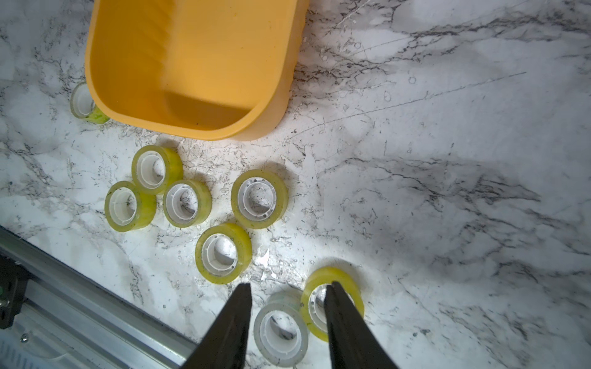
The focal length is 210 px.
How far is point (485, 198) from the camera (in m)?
0.156
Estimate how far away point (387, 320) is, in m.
0.168
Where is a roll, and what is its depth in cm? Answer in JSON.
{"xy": [126, 197], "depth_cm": 22.6}
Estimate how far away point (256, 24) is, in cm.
20.1
